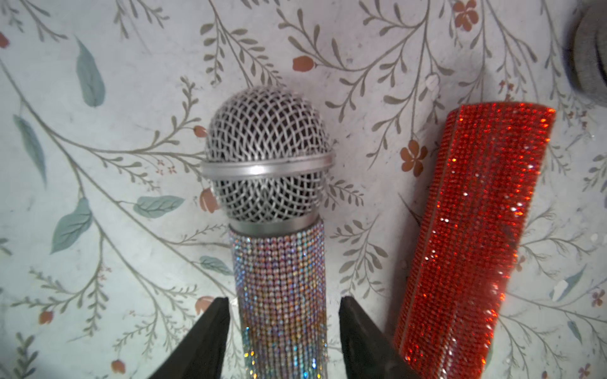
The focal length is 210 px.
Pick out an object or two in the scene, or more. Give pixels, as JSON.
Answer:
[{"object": "silver glitter microphone", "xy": [281, 279]}]

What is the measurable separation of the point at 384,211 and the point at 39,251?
180 mm

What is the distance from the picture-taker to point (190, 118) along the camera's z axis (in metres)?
0.103

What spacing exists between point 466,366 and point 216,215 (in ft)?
0.467

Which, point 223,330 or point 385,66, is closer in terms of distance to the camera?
point 223,330

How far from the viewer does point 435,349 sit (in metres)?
0.107

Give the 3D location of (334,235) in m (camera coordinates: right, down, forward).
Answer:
(0.027, 0.026, 0.123)

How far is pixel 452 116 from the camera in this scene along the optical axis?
111 millimetres

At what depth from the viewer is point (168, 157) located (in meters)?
0.105

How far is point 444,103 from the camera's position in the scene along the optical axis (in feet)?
0.396

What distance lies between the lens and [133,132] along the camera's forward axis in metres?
0.101

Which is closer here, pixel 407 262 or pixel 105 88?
pixel 105 88

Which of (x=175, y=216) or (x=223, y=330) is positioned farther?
(x=175, y=216)

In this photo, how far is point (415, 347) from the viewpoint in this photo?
0.113 m

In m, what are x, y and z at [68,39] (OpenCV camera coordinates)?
(-0.096, -0.061, 0.092)

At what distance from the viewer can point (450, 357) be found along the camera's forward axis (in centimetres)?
10.4

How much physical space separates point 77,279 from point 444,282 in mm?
184

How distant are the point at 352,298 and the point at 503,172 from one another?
87 mm
